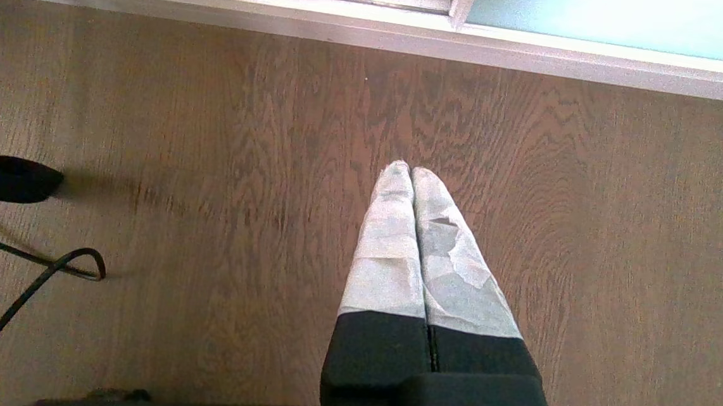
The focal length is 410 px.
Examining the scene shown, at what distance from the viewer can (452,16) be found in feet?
1.629

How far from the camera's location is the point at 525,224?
575mm

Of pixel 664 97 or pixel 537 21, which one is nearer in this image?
pixel 537 21

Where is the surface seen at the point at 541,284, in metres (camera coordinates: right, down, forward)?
(0.257, 0.116, 0.572)

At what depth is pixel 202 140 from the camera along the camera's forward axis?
58.7 cm

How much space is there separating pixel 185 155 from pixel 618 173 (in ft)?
2.052

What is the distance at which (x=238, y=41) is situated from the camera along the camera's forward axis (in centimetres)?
58.9

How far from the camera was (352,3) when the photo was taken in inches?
20.29

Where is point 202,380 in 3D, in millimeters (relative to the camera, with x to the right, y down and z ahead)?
(-222, 250, 577)

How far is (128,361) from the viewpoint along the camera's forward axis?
58.0 cm

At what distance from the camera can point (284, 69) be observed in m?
0.587

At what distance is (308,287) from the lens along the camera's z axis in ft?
1.896

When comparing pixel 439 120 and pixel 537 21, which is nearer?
pixel 537 21

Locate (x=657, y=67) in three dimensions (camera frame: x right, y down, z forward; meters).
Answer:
(0.385, -0.176, 0.512)

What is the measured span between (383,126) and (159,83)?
0.331m

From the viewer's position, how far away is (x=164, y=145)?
58.8 centimetres

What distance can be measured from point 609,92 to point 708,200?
21.2 centimetres

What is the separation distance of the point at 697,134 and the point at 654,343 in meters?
0.310

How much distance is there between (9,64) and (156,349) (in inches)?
18.28

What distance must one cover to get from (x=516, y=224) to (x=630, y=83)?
26.0 centimetres
